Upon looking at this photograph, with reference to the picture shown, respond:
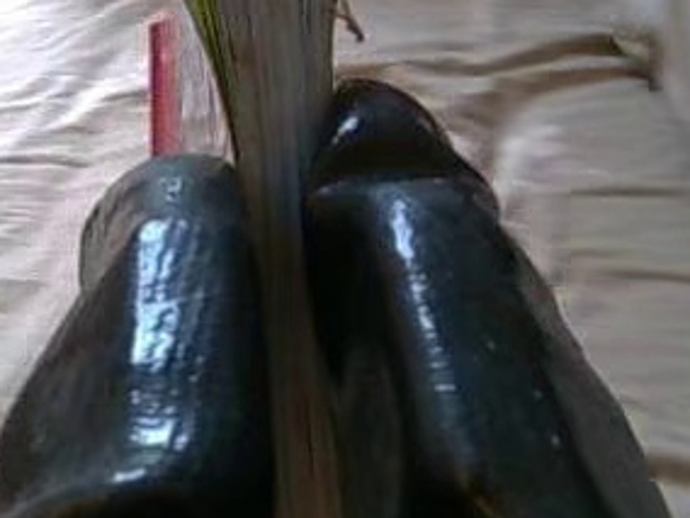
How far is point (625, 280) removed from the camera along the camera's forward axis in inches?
20.78

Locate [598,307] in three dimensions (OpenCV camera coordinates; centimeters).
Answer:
(12.9, 2.5, 51.4)

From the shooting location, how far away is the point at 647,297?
51.5 centimetres

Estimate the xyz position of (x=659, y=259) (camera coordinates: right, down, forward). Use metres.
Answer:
(0.167, 0.000, 0.538)

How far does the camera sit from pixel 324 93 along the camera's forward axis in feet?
0.32

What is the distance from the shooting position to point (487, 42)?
0.73m

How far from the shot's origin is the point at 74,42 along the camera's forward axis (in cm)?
78.9

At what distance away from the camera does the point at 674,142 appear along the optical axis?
61.7 centimetres

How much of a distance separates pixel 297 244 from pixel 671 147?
0.57 metres

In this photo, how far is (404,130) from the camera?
89mm

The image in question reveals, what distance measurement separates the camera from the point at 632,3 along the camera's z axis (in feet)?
2.24

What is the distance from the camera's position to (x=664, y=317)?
1.648ft

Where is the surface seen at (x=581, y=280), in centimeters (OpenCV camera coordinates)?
(12.4, 1.2, 53.1)
